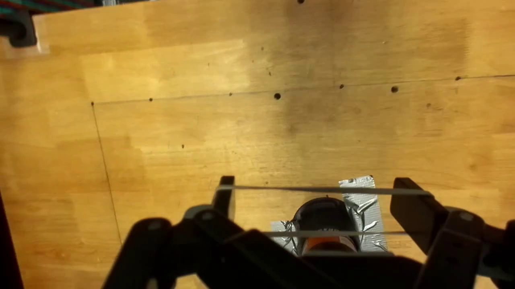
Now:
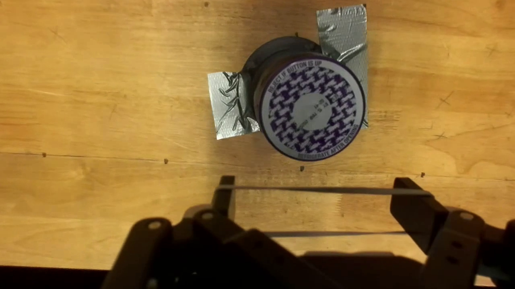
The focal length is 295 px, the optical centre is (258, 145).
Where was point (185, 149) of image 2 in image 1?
hidden
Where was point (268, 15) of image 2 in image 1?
[307, 185]
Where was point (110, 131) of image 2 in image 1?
hidden
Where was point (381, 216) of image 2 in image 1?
out of view
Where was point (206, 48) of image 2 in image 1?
[269, 207]
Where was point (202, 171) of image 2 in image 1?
hidden
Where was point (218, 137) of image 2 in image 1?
hidden
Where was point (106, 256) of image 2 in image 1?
out of view
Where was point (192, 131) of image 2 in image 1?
hidden
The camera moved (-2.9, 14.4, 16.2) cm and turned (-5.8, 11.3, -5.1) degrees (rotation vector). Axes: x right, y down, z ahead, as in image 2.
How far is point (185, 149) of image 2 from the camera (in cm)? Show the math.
Match in image 1: hidden, so can't triangulate
Estimated depth: about 32.6 cm
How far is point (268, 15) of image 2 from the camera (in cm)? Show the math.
Match in image 1: (307, 185)
Lens distortion: small
With the camera's turn undone = (307, 185) rotated by (5.8, -11.3, 5.1) degrees = (246, 156)
Disparity in y = 156 - 15 = 141 px
Pixels from centre = 156 - 145 = 11 px
Depth = (focal length * move down - pixels from centre * move ahead) / disparity = (295 * 14.4 - 11 * 16.2) / 141 = (4248 - 178.2) / 141 = 4069.8 / 141 = 28.9 cm
